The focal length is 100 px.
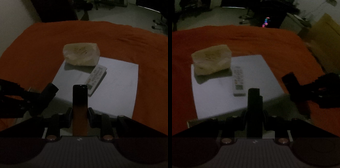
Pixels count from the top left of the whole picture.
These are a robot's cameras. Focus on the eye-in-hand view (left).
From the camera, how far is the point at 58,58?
0.56 m

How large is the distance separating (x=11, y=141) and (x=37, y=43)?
2.745 feet

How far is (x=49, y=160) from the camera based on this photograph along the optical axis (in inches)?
1.41

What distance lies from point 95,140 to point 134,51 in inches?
20.56

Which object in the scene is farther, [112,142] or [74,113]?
[74,113]

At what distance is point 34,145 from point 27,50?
86.4 centimetres

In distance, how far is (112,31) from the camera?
56.8cm

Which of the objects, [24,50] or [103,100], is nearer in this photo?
[103,100]

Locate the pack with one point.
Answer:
(82,55)

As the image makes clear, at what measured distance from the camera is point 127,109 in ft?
1.03

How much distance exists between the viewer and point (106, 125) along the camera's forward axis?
7.4cm

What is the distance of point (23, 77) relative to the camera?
549mm

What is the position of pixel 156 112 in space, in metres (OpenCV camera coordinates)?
(0.292, 0.106, 0.288)

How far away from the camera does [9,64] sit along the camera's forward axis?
2.178ft

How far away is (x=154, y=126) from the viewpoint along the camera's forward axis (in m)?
0.27

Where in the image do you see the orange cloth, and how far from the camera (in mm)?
(35,51), 645 mm

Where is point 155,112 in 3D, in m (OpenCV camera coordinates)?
(0.283, 0.107, 0.291)

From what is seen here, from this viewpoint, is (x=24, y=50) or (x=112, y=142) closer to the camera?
(x=112, y=142)

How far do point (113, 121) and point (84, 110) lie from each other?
0.05m
